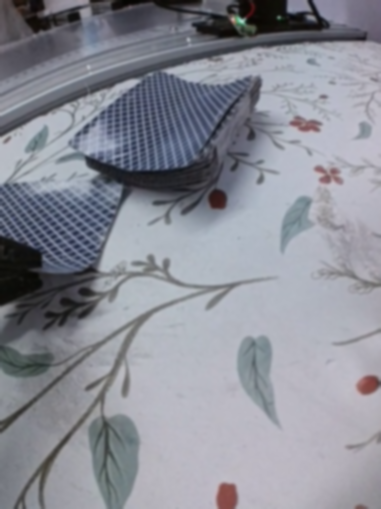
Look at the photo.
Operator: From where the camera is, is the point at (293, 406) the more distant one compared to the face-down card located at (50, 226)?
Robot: No
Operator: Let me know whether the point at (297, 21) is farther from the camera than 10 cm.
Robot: Yes
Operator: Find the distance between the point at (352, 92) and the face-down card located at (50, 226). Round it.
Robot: My estimate is 22 cm.
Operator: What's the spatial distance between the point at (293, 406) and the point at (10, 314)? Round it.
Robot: Somewhere around 9 cm.
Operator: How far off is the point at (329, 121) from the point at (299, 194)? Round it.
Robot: Around 8 cm.
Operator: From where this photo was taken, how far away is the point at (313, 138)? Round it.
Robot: Its depth is about 14 cm.
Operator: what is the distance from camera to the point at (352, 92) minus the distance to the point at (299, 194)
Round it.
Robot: The gap is 7 cm.
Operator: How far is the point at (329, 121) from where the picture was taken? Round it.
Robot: 15 cm from the camera.
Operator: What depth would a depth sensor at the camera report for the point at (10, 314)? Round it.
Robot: Roughly 9 cm from the viewpoint.
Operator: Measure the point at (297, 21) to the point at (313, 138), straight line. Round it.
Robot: I get 33 cm.
